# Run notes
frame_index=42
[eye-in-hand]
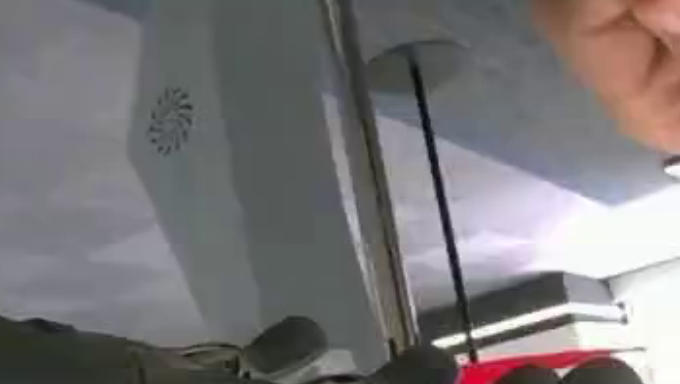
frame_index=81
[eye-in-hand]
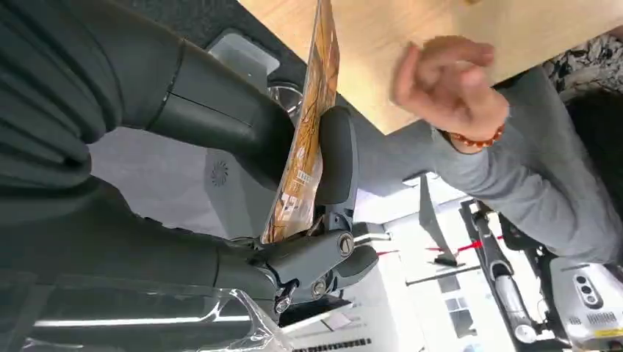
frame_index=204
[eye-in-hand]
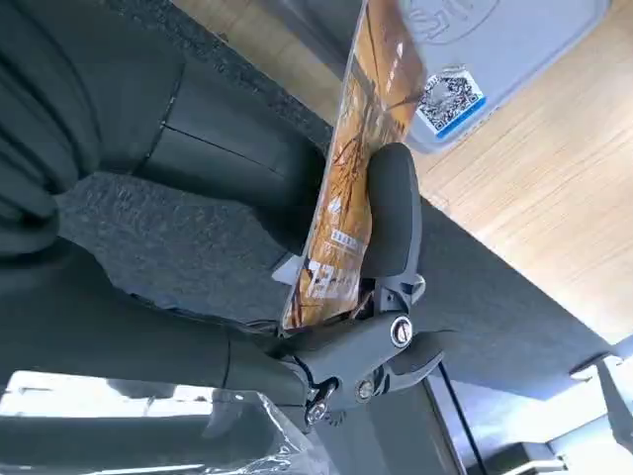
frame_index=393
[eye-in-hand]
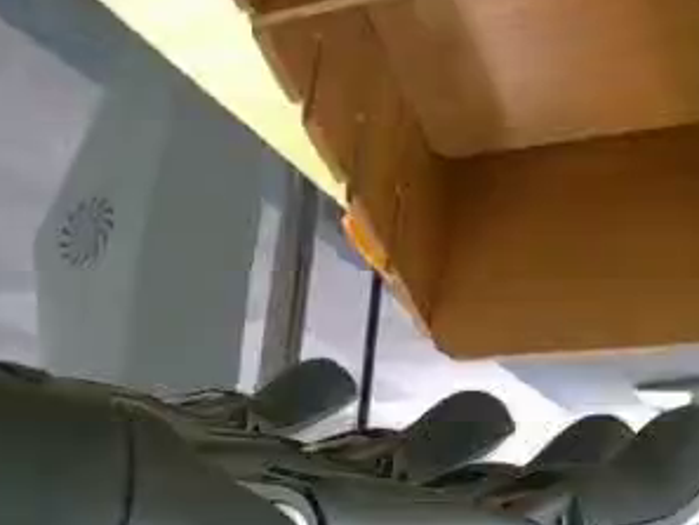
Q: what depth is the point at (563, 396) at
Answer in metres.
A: 3.987 m.
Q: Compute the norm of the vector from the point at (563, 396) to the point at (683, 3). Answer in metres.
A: 3.870 m.
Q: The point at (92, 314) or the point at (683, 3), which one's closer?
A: The point at (683, 3).
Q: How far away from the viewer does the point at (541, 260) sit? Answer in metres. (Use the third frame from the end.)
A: 1.476 m.
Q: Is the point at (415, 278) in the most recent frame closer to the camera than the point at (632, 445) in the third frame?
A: Yep.
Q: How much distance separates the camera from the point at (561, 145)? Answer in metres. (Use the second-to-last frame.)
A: 0.222 m.
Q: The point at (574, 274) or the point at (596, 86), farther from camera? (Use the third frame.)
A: The point at (574, 274).
